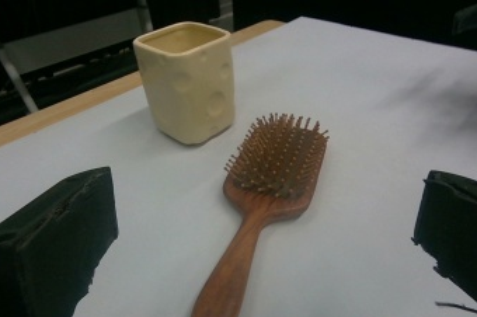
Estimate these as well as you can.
1. how far is the cup from the camera along each axis (x right, y down, z forward)? give three numbers in centimeters.
(-5.0, -10.3, 28.6)
2. Find the hairbrush in the camera frame (x right, y down, z forward) and report its coordinates in centimeters.
(2.8, 1.5, 27.3)
